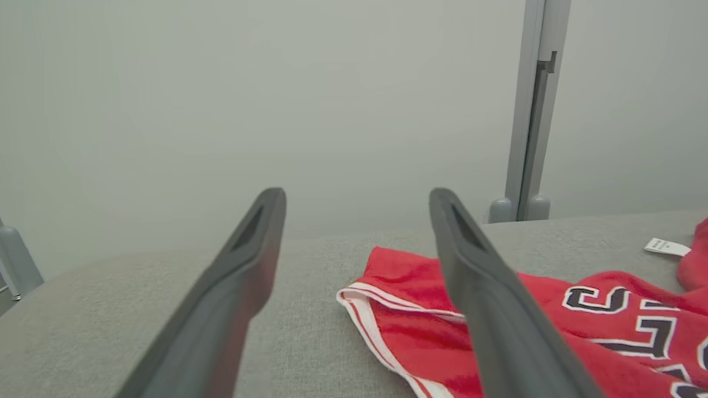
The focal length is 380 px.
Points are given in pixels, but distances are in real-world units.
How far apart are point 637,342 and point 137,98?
72.2 centimetres

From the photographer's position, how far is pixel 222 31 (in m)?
0.576

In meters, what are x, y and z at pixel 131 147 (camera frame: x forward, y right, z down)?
(0.675, -0.399, -0.093)

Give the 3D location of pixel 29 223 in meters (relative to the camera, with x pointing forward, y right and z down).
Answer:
(0.762, -0.653, 0.051)

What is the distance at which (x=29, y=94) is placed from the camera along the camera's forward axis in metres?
0.632

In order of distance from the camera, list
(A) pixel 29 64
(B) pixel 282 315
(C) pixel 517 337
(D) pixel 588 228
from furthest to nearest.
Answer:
(A) pixel 29 64 → (D) pixel 588 228 → (B) pixel 282 315 → (C) pixel 517 337

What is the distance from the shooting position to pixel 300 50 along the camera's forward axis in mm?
587

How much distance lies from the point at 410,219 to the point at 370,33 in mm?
348

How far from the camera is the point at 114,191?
720mm

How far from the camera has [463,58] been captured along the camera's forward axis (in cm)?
58.6

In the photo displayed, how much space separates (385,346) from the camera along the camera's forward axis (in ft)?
0.866

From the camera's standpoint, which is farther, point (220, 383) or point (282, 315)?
point (282, 315)

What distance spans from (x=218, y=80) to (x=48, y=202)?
1.448 feet

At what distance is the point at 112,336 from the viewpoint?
31.3 cm

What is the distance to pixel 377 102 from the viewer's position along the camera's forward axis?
2.050 ft

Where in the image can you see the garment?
(646, 337)

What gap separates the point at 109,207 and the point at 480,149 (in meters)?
0.712

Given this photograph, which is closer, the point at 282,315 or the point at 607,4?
the point at 282,315
